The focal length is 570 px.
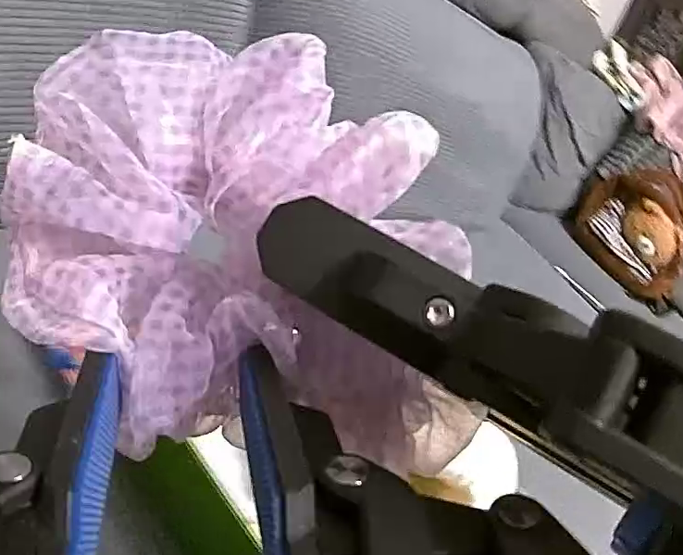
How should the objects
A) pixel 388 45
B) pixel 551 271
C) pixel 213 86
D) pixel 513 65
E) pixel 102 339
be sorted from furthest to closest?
1. pixel 551 271
2. pixel 513 65
3. pixel 388 45
4. pixel 213 86
5. pixel 102 339

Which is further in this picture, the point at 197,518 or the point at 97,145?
the point at 197,518

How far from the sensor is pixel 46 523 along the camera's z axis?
0.201 ft

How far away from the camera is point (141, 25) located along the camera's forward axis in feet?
1.30

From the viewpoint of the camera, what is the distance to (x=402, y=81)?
67.3 cm

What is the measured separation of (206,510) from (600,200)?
126.6 centimetres

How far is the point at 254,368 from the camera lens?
0.11 metres

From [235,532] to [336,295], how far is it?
8.00 inches

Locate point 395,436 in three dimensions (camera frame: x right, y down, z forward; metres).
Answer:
(0.014, 0.038, 0.133)

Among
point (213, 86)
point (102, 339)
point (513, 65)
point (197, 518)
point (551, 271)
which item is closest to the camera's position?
point (102, 339)

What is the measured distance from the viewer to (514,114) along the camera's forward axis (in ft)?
3.05

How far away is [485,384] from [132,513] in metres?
0.28

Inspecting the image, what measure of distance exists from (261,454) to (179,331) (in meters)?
0.04

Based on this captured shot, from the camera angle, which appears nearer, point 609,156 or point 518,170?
point 518,170

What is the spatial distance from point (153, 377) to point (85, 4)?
1.179 feet

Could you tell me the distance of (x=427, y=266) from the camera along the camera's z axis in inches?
3.71

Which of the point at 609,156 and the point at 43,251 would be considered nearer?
the point at 43,251

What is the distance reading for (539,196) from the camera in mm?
1218

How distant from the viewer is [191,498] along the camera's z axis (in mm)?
270

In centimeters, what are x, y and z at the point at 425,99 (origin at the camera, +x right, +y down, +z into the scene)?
(11.7, -22.6, 71.6)

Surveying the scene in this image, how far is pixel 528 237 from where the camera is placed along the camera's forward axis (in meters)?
1.11

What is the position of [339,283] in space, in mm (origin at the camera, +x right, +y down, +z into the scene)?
(0, 1, 94)

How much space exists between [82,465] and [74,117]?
76mm
